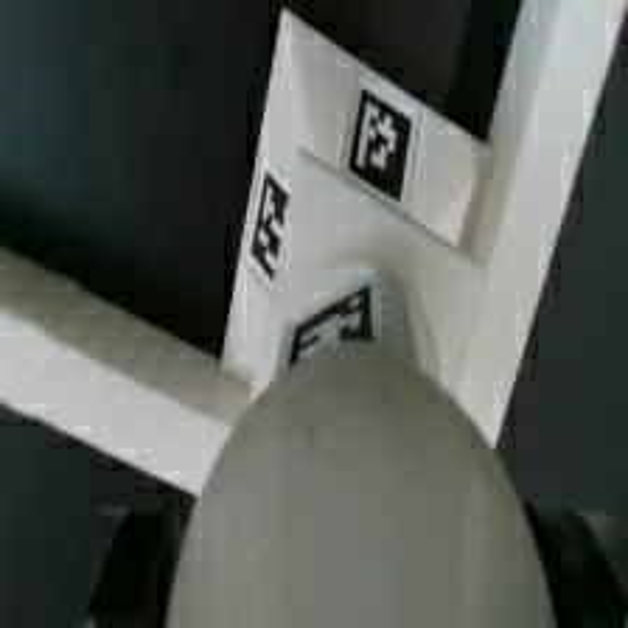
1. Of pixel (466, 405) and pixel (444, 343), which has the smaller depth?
In this photo, of pixel (466, 405) and pixel (444, 343), the one closer to the camera is pixel (444, 343).
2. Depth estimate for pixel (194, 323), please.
Pixel (194, 323) is at a depth of 0.194 metres.
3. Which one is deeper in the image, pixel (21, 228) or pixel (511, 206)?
Of pixel (511, 206) and pixel (21, 228), the one sitting further away is pixel (21, 228).
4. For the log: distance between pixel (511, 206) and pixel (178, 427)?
Pixel (178, 427) lies at a distance from pixel (511, 206) of about 0.131 metres.
